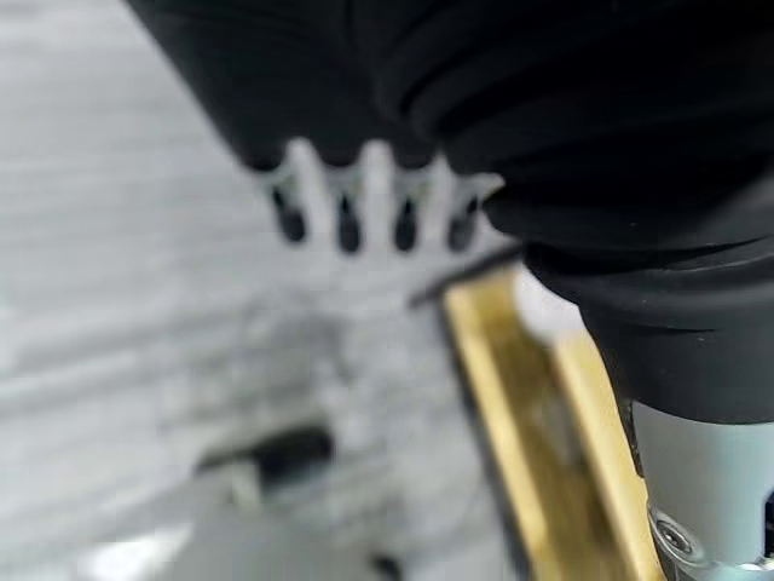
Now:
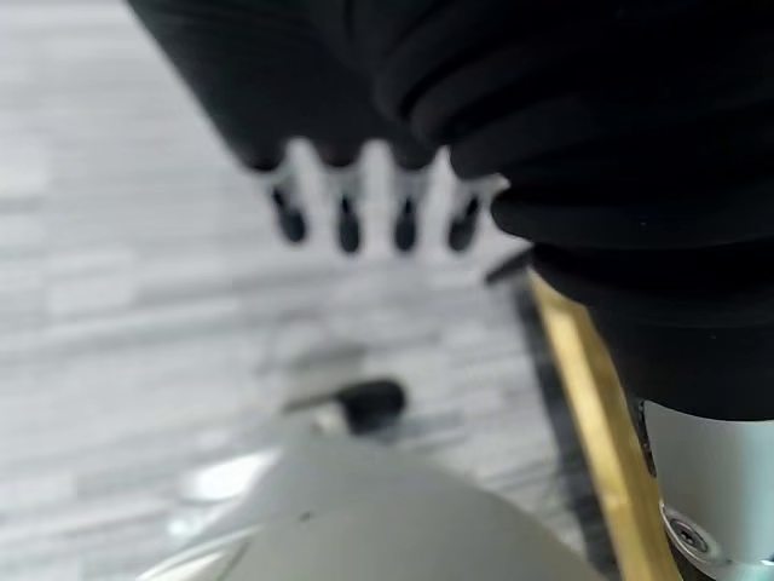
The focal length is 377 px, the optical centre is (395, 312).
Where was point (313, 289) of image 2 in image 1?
[225, 331]
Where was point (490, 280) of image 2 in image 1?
[414, 305]
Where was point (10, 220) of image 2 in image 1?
out of view
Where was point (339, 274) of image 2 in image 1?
[252, 312]
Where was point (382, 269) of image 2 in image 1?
[300, 302]
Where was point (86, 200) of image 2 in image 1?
out of view
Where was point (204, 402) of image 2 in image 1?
[106, 466]
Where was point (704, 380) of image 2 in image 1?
on the gripper
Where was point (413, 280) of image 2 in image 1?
[332, 311]
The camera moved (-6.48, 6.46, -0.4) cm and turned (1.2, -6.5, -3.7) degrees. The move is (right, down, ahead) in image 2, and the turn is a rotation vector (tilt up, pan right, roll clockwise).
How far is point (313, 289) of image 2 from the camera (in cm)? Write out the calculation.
Match in image 1: (225, 331)
Lens distortion: small
Corrected for the turn = (225, 331) rotated by (-1.2, 6.5, 3.7) degrees = (273, 329)
Parallax in x = 273 − 313 = -40 px
Pixels from centre = 273 − 395 = -122 px
Depth = (focal length × move right − pixels from centre × move ahead) ÷ parallax = (377 × (-6.48) − (-122) × (-0.4)) ÷ (-40) = (-2442.96 − 48.8) ÷ (-40) = -2491.76 ÷ (-40) = 62.3 cm
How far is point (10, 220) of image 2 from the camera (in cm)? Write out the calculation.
Match in image 1: out of view, so can't triangulate
Depth by eye ≈ 55.0 cm
